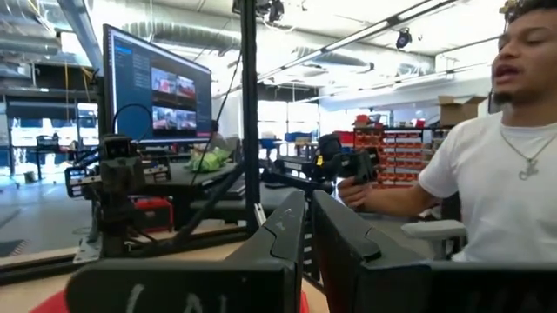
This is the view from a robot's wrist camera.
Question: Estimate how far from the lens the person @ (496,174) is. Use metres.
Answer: 0.625 metres.

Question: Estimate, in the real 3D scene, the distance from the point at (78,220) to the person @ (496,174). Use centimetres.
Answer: 468.0 centimetres.

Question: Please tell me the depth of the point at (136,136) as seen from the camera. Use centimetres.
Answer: 109.9 centimetres.

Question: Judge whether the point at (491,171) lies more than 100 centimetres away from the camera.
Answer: Nope.

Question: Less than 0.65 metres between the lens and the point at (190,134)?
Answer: Nope.

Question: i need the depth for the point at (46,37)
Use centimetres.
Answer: 459.4 centimetres.

